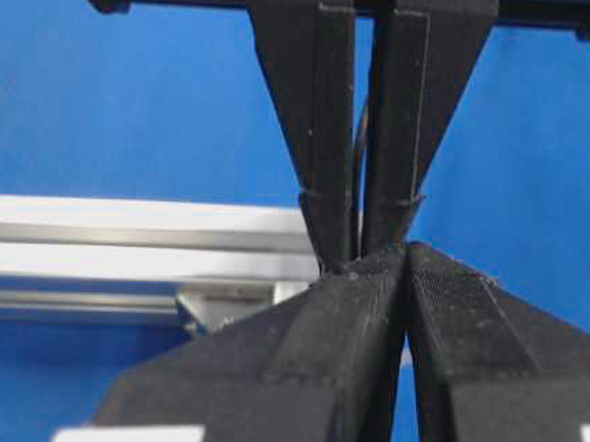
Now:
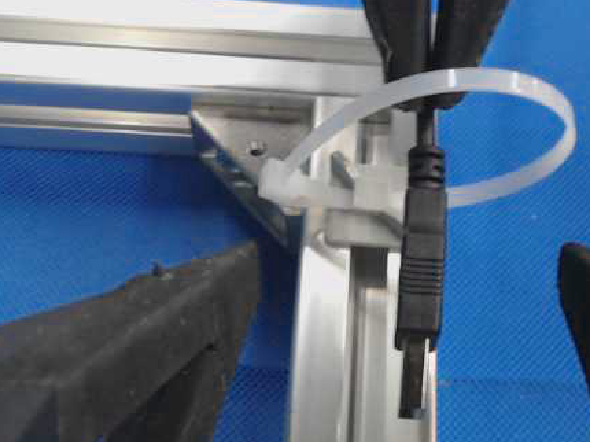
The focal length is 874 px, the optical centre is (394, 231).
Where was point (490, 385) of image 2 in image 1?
out of view
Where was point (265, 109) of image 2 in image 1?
[235, 291]
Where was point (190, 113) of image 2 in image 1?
[176, 296]
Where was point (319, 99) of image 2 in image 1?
[277, 284]
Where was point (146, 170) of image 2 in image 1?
[139, 338]
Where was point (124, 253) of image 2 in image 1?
hidden
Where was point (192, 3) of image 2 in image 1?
[178, 209]
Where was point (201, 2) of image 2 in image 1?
[185, 207]
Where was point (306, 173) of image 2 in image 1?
hidden
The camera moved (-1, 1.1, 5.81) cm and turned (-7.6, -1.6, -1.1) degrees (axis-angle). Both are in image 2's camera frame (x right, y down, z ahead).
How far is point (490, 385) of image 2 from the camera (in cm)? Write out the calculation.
In image 1: out of view, so can't triangulate
Estimated depth ≈ 20.0 cm
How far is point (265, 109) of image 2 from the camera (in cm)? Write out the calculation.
In image 1: (235, 291)
Lens distortion: small
Without the rotation = (235, 291) rotated by (7.6, 1.6, 1.1) degrees = (260, 172)
Disparity in y = 172 − 109 = 63 px
Pixels from centre = 172 − 231 = -59 px
Depth = (focal length × move down − pixels from centre × move ahead) / disparity = (874 × 1.1 − (-59) × 5.81) / 63 = (961.4 − (-342.79)) / 63 = 1304.19 / 63 = 20.7 cm
